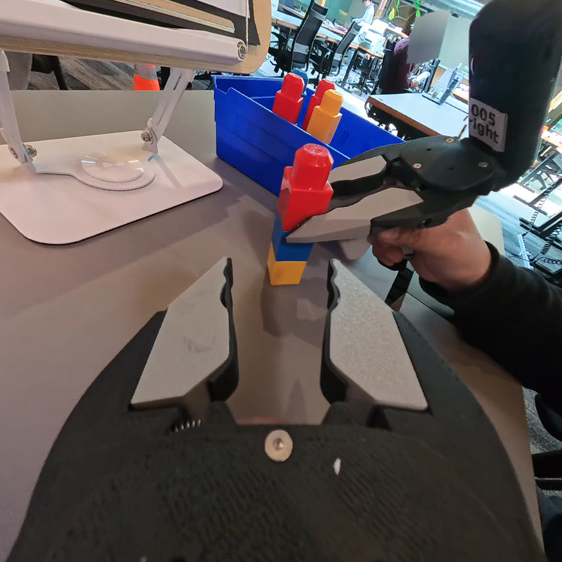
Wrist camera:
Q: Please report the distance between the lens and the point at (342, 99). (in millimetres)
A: About 303 millimetres
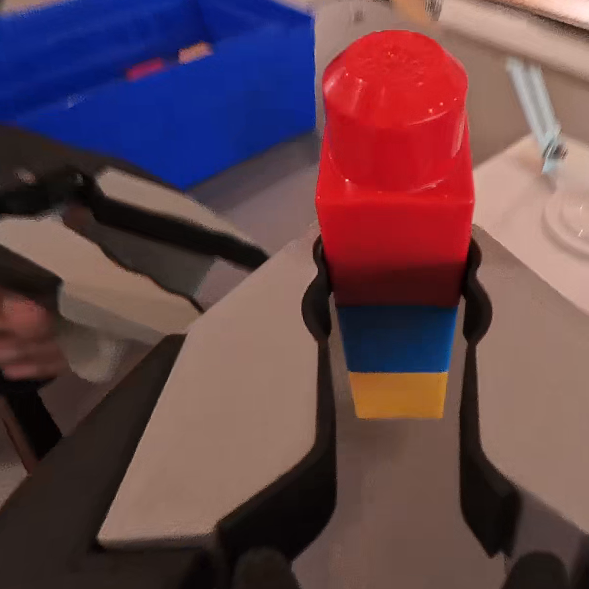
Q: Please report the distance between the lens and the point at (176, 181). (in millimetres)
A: About 459 millimetres
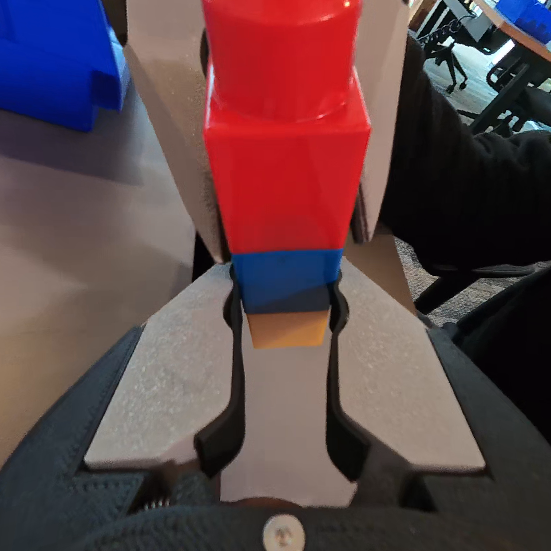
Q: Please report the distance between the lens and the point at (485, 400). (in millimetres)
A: About 72 millimetres
